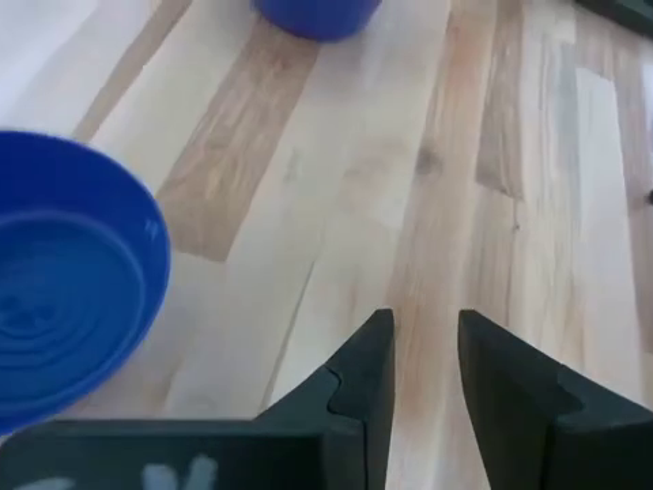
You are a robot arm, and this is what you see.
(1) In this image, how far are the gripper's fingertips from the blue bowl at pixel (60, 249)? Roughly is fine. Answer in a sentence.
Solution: Distance from the claw tips to the blue bowl at pixel (60, 249) is estimated at 18 cm.
